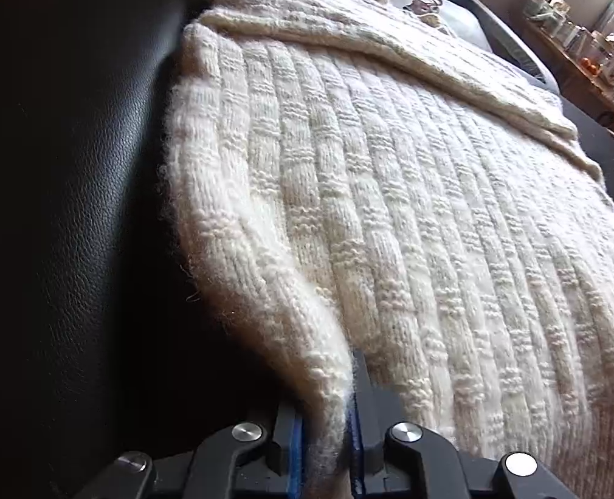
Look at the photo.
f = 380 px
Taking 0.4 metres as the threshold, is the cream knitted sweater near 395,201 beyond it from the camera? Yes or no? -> no
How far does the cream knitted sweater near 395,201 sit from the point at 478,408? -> 0.10 metres
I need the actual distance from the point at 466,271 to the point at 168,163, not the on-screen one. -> 0.15 metres
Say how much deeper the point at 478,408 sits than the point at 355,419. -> 0.04 metres
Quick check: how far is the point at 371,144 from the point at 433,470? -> 0.17 metres
